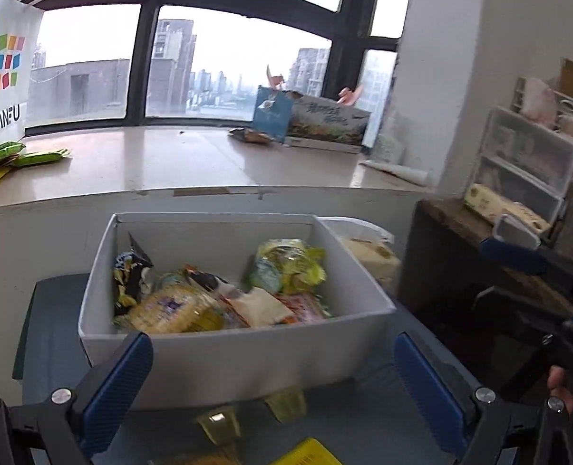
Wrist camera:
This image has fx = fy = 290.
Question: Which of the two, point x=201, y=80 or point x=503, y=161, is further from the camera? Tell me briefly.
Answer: Of point x=201, y=80 and point x=503, y=161, the camera is farther from point x=201, y=80.

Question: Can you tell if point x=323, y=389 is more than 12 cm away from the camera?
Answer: yes

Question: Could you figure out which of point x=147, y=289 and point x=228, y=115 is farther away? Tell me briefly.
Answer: Ranking point x=147, y=289 and point x=228, y=115 by depth, the farther comes out as point x=228, y=115.

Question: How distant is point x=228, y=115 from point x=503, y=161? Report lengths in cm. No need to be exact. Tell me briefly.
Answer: Going straight from point x=503, y=161 to point x=228, y=115 covers 93 cm.

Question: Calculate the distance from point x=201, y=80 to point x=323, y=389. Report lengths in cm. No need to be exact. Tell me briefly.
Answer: distance from point x=201, y=80 to point x=323, y=389 is roughly 93 cm

